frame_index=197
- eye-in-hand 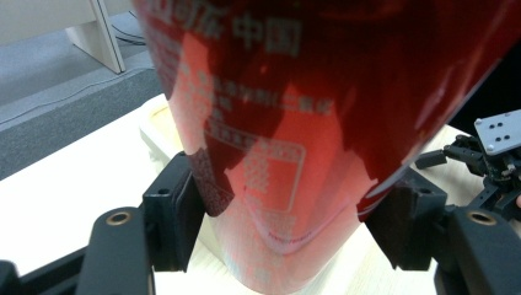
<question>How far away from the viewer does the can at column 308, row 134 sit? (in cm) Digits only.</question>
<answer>4.2</answer>
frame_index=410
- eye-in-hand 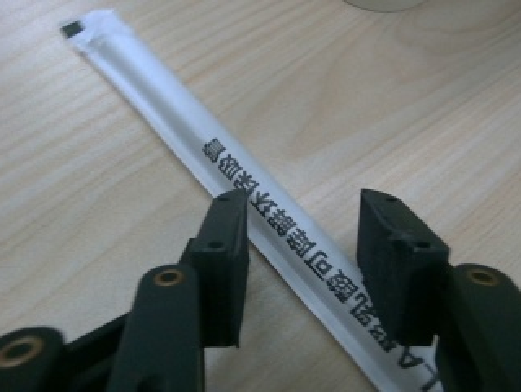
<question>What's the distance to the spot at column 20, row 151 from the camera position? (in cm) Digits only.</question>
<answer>13.1</answer>
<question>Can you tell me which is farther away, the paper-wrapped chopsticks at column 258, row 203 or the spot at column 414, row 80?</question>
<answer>spot at column 414, row 80</answer>
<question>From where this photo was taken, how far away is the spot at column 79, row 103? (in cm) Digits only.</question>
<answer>14.0</answer>
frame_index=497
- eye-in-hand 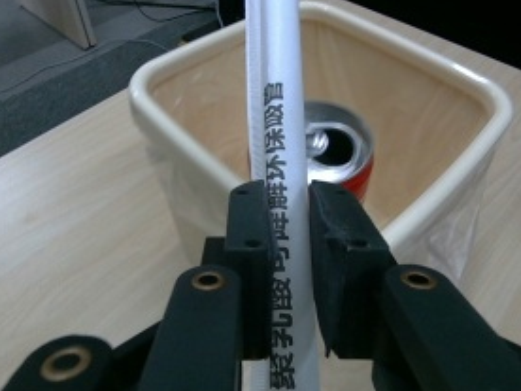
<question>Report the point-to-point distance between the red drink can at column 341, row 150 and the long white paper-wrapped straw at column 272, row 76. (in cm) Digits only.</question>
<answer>7.5</answer>
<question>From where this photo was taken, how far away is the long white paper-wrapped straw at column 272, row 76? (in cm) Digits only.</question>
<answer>11.7</answer>
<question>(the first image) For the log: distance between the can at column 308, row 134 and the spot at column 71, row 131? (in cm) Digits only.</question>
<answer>157.4</answer>
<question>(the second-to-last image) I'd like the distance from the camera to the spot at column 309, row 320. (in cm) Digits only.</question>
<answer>10.5</answer>
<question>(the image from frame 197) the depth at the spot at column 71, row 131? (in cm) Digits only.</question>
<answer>130.3</answer>
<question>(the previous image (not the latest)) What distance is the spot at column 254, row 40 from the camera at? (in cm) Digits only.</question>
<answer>15.2</answer>
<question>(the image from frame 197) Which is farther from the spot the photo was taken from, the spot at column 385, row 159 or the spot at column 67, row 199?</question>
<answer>spot at column 67, row 199</answer>
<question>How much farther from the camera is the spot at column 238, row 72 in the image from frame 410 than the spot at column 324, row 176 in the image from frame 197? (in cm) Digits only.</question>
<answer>9.6</answer>
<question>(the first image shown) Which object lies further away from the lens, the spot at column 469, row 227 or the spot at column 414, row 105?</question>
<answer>spot at column 469, row 227</answer>
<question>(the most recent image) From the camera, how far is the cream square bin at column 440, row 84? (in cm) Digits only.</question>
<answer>24.1</answer>
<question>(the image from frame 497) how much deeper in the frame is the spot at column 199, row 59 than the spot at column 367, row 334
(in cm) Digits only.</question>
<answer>15.9</answer>
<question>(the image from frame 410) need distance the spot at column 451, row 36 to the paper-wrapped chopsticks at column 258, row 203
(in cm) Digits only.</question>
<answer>11.7</answer>
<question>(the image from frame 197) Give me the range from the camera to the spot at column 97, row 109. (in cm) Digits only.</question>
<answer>142.0</answer>
